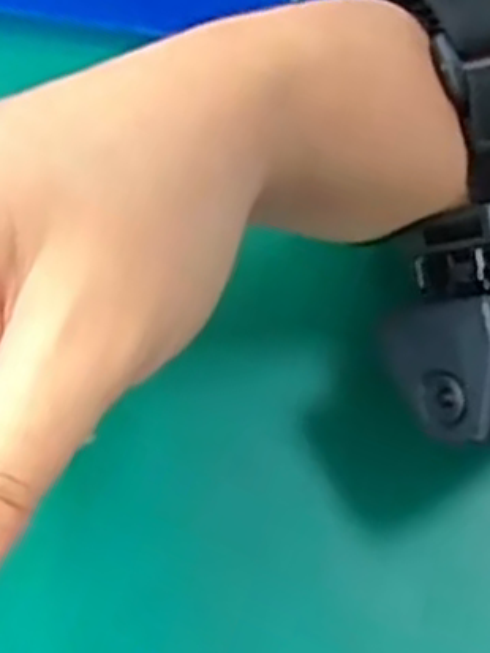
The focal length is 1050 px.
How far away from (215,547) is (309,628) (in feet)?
0.089

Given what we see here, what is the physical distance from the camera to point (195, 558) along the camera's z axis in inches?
9.98

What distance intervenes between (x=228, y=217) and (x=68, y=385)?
42 millimetres

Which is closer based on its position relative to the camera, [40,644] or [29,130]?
[29,130]

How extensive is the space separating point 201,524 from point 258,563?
1.6 centimetres

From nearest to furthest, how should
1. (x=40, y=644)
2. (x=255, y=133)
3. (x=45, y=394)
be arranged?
(x=45, y=394) → (x=255, y=133) → (x=40, y=644)

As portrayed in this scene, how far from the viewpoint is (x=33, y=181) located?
170 mm

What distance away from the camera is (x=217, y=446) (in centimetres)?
26.2

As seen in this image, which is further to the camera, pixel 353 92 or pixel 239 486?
pixel 239 486

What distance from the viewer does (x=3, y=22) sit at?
310 millimetres

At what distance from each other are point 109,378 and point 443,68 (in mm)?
100

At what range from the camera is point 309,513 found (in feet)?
0.847

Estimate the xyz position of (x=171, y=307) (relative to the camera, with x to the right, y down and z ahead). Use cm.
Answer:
(-1.3, -0.3, 18.0)

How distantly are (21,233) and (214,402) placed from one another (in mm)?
105

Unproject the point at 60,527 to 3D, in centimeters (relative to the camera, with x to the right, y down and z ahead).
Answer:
(-4.3, 4.7, 25.2)

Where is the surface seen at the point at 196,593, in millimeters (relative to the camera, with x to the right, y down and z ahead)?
(-11, 60, 250)

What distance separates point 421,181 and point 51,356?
0.310ft

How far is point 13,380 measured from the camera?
0.169m

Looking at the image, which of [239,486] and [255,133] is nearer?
[255,133]

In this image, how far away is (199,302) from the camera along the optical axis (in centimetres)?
18.5

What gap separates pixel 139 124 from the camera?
182 millimetres

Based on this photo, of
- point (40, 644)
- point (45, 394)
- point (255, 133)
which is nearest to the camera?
point (45, 394)

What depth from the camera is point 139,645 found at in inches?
9.55
